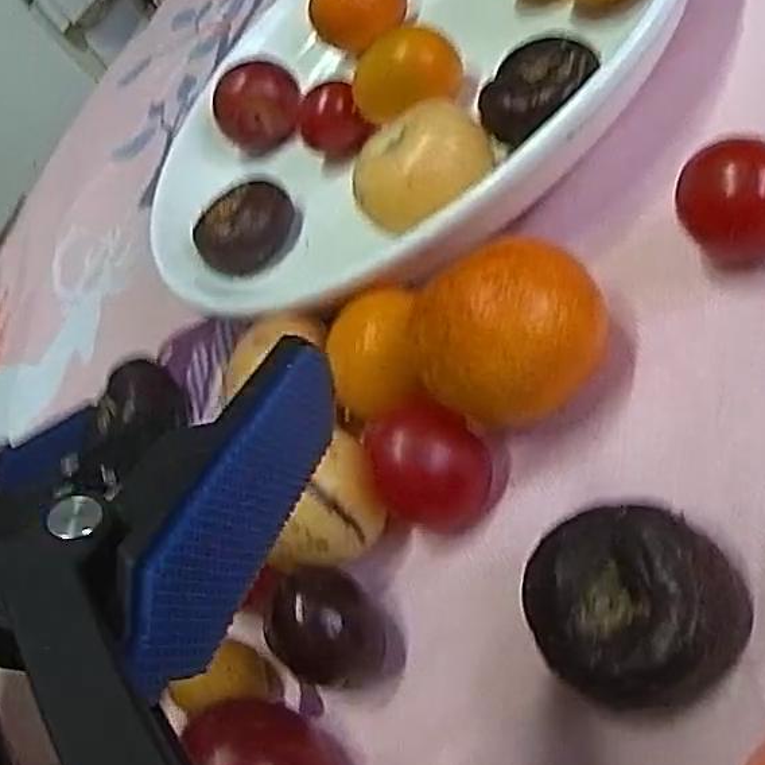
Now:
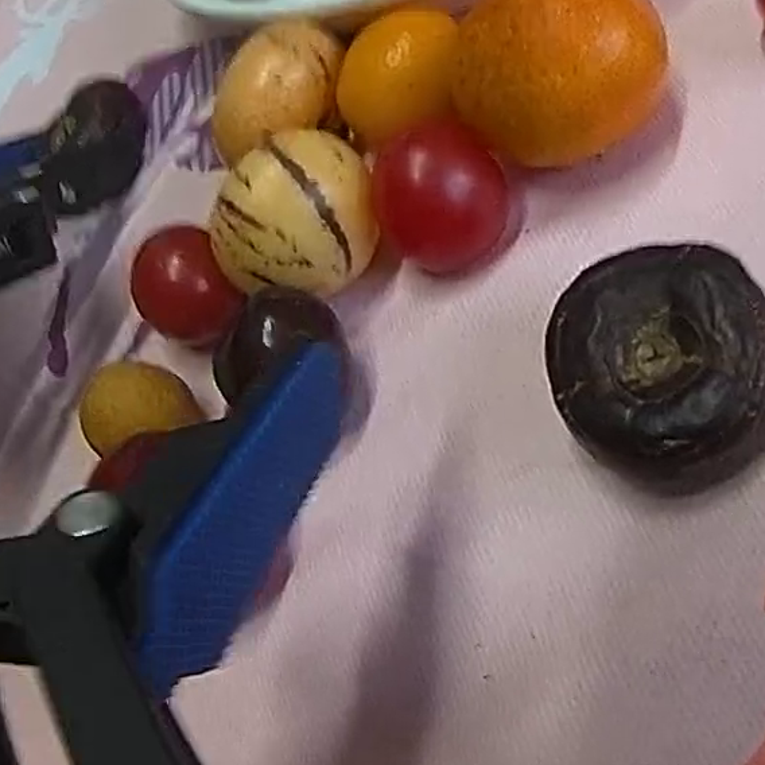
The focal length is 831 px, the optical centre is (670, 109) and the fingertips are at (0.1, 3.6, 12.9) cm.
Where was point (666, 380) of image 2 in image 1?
[620, 630]
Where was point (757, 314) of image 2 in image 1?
[693, 560]
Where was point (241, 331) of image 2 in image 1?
[279, 608]
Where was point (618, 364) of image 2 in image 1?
[580, 617]
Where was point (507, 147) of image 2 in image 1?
[476, 414]
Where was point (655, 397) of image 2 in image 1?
[612, 647]
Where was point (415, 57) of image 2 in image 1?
[382, 341]
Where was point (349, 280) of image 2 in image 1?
[367, 549]
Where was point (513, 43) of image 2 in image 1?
[449, 338]
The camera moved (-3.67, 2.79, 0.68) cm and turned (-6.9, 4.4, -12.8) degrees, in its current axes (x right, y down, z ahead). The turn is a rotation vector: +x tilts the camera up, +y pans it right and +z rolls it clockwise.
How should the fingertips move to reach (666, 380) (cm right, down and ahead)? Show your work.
In image 1: (620, 630)
Lens distortion: too large to triangulate
Estimated depth ≈ 12.7 cm
Right of the camera ≈ -0.1 cm
Down from the camera ≈ 4.3 cm
From the fingertips = (right, down, depth) − fingertips = (-0.1, 4.3, 12.7) − (0.1, 3.6, 12.9) = (-0.2, 0.7, -0.2) cm
Between the fingers? yes
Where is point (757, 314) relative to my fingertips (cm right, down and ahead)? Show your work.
In image 1: (693, 560)
Lens distortion: significant, but it mostly cancels in the depth
Corrected for the turn = (693, 560) rotated by (6.9, -4.4, 12.8) degrees = (545, 428)
Parallax in x = 545 − 757 = -212 px
Pixels from centre = 545 − 670 = -125 px
Depth = (focal length × move right − pixels from centre × move ahead) ÷ parallax = (831 × (-3.67) − (-125) × 0.68) ÷ (-212) = (-3049.77 − (-85)) ÷ (-212) = -2964.77 ÷ (-212) = 14.0 cm
Right of the camera = (x − centre x) × depth ÷ focal length = (757 − 670) × 14.0 ÷ 831 = 1.5 cm
Down from the camera = (y − centre y) × depth ÷ focal length = (314 − 109) × 14.0 ÷ 831 = 3.5 cm
From the fingertips = (right, down, depth) − fingertips = (1.5, 3.5, 14.0) − (0.1, 3.6, 12.9) = (1.4, -0.1, 1.1) cm
Between the fingers? maybe
